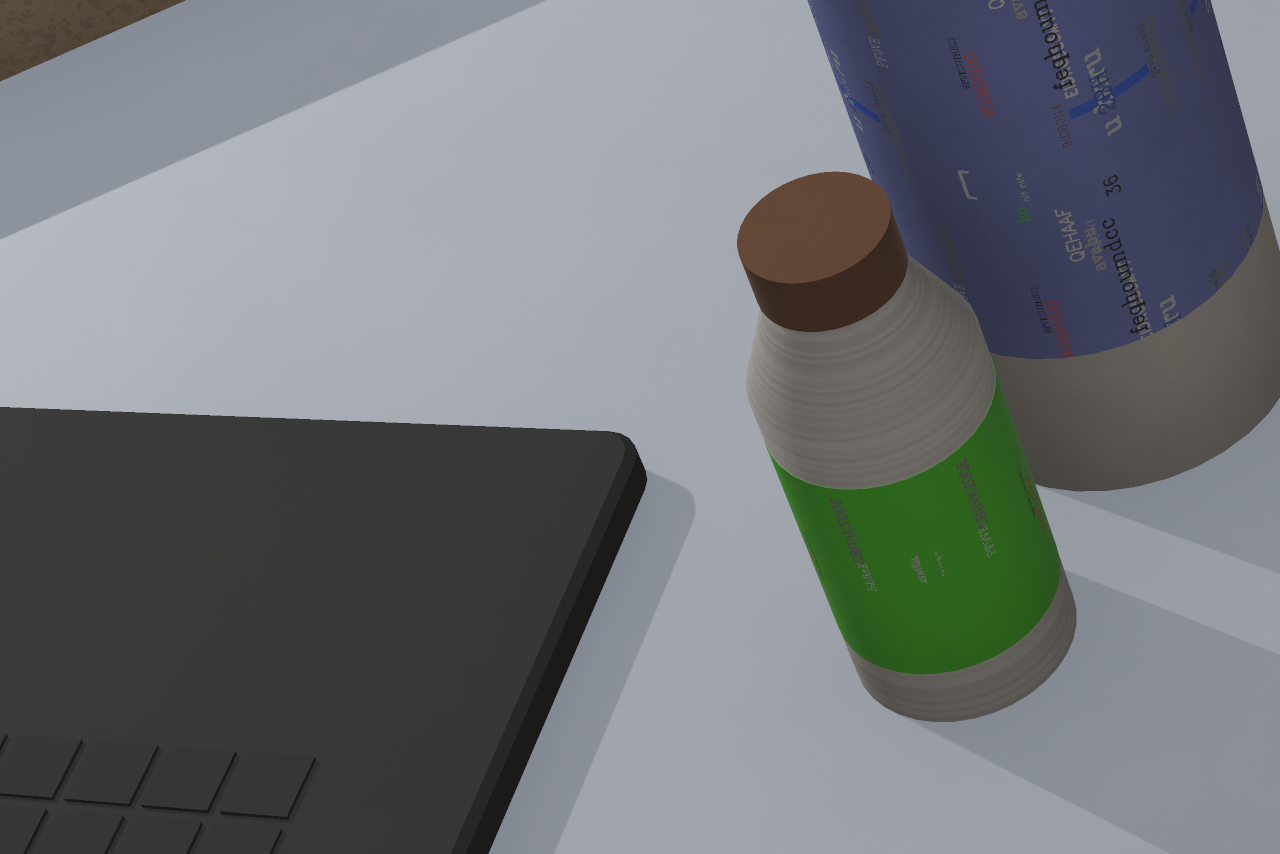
The Euclidean distance from pixel (x=279, y=238) to the bottle at (x=899, y=457) measures 267 mm.
The Euclidean distance from pixel (x=303, y=728) to pixel (x=984, y=391) measures 173 mm.
The Euclidean distance from pixel (x=512, y=245) to pixel (x=792, y=335) measures 213 mm.
The Euclidean distance from pixel (x=839, y=486) to pixel (x=705, y=285) measures 167 mm.
In this photo, of pixel (x=705, y=285) and the bottle at (x=899, y=457), the one closer to the camera is the bottle at (x=899, y=457).
The camera depth at pixel (x=984, y=391) is 880 mm.
The depth of pixel (x=279, y=238) is 1096 mm.
